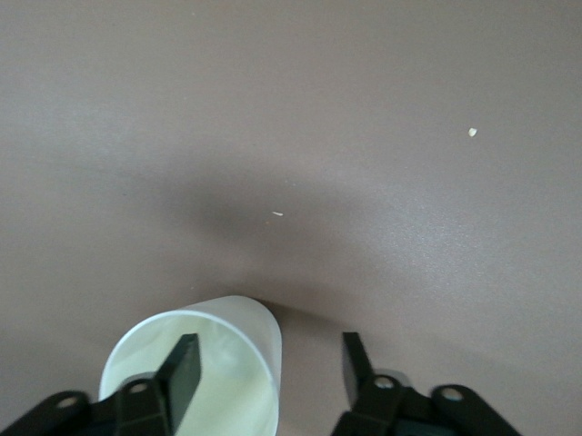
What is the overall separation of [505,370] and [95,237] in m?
0.270

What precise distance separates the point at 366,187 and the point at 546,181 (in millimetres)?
104

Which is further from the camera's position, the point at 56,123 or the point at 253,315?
the point at 56,123

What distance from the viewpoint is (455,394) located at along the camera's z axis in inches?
4.00

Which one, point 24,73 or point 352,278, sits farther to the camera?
point 24,73

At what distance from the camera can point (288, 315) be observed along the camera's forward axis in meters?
0.220

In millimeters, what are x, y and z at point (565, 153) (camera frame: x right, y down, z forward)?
(159, -38, 203)

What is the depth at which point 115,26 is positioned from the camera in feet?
0.769

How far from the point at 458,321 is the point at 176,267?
0.178 m

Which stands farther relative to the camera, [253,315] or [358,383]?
[253,315]

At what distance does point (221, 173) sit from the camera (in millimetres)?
225

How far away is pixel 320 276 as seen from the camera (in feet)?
0.714

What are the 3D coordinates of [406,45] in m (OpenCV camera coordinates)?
(0.069, -0.106, 0.214)

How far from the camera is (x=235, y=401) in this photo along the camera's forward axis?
198mm

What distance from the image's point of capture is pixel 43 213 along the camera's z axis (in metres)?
0.238

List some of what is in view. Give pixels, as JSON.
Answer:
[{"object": "cup", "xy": [245, 322]}]

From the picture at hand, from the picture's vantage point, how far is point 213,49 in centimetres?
22.7

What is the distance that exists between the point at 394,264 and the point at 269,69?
0.145 metres
